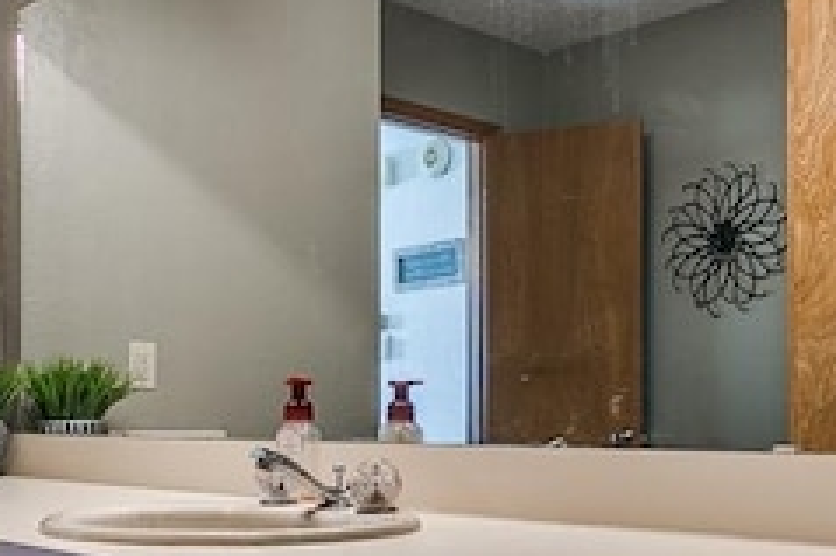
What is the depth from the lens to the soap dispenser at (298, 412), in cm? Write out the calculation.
Edges: (299, 374), (299, 461)
Physical size across the line of sight ≈ 12.4 cm
Size in pixels = 461 - 374 = 87 px
Focal length ≈ 1220 px
Depth = focal length · physical size / size in pixels = 1220 · 12.4 / 87 = 173.9 cm
